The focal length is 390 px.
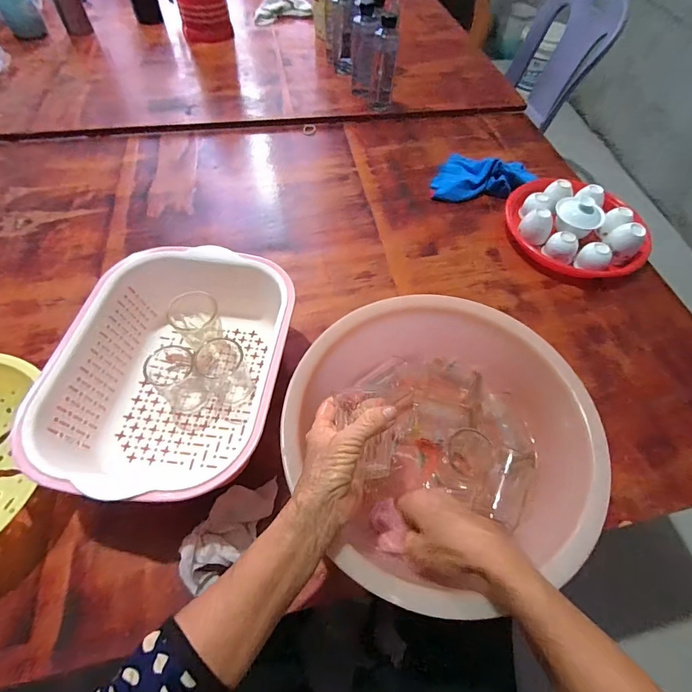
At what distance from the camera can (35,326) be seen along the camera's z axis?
0.602 m

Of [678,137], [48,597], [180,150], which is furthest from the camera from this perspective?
[678,137]

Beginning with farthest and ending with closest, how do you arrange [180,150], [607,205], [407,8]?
[407,8], [180,150], [607,205]

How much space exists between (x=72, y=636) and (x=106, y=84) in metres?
1.074

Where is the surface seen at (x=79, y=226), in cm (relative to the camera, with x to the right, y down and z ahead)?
(-46.0, -21.0, 70.6)

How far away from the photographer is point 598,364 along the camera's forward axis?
54.7 cm

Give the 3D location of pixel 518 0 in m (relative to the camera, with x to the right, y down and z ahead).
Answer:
(0.919, -1.829, 2.010)

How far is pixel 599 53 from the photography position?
105.8 centimetres

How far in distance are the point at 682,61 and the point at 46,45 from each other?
1945 mm

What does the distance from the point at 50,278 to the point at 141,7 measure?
0.950 m

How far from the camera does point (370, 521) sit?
0.437m

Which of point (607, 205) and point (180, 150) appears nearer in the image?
point (607, 205)

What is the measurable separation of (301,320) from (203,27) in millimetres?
953

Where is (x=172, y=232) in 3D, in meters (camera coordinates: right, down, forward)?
(-0.307, -0.204, 0.716)

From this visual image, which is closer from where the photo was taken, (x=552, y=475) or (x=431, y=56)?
(x=552, y=475)

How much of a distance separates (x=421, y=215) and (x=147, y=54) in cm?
94.4

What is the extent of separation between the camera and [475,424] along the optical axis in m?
0.492

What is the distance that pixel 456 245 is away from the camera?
67.8 cm

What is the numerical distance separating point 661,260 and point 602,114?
2.152 ft

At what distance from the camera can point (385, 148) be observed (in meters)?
0.842

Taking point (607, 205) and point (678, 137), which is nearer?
point (607, 205)

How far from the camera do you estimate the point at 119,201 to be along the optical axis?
0.739 meters

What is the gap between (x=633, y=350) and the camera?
0.568m
